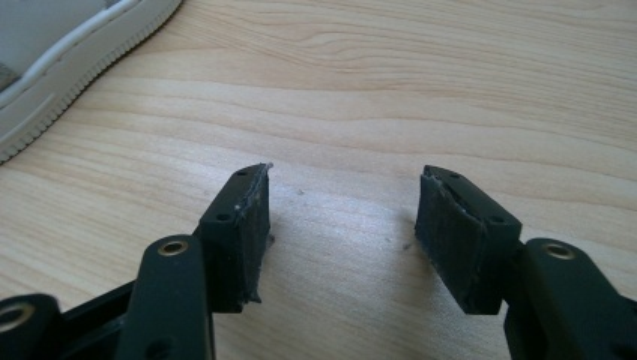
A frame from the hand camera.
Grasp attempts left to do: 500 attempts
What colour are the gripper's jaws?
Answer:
Black
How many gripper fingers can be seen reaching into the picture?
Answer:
There are two gripper fingers.
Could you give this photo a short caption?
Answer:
Open gripper near a shoe on wood
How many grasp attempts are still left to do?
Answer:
There are 500 attempts left to do.
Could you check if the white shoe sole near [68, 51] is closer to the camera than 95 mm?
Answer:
No
